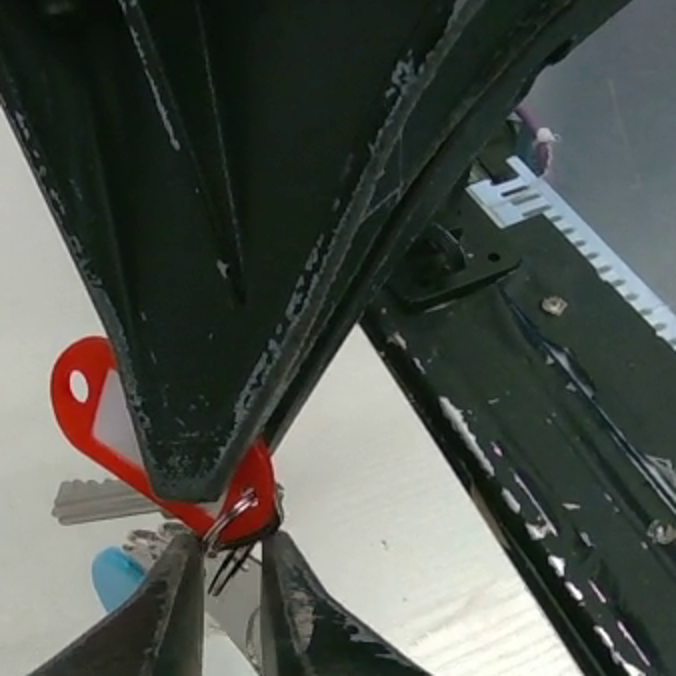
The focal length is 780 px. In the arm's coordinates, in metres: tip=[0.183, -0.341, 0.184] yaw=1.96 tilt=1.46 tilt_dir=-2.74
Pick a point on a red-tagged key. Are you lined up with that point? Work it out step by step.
Red-tagged key: pixel (105, 421)
Where the gripper would land, going straight down: (229, 547)
Error right in the image ≈ -0.017 m
Error up in the image ≈ 0.011 m
Image right, in the arm's axes = (cos(yaw), sin(yaw)) = (cos(1.96), sin(1.96)) = (-0.379, 0.925)
Image up, in the arm's axes = (-sin(yaw), cos(yaw)) = (-0.925, -0.379)
Move = error right × image right + error up × image up = -0.017 × (-0.379, 0.925) + 0.011 × (-0.925, -0.379) = (-0.004, -0.020) m
New position = tip + move = (0.183, -0.341) + (-0.004, -0.020) = (0.179, -0.361) m
Distance to move = √((-0.004)² + (-0.020)²) = 0.02040 m
Lined up (within 0.02 m)? 0.02040 ≥ 0.02, so no
